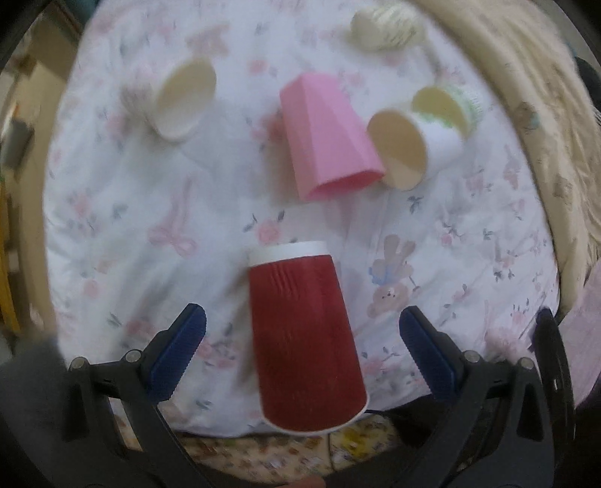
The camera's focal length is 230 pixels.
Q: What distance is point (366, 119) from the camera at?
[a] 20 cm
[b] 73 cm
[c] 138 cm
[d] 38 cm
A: [a]
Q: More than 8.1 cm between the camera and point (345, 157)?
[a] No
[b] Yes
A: [b]
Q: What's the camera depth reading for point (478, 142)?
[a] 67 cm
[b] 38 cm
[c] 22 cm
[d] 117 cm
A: [c]
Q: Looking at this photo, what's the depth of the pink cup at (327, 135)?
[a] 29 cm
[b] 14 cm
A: [b]
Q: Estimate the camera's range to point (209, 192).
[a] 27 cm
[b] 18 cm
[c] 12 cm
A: [b]
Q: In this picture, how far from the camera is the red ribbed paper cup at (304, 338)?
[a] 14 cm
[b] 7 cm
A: [a]
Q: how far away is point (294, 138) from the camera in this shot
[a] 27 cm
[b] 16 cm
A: [b]
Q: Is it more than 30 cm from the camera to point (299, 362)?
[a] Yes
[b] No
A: [b]
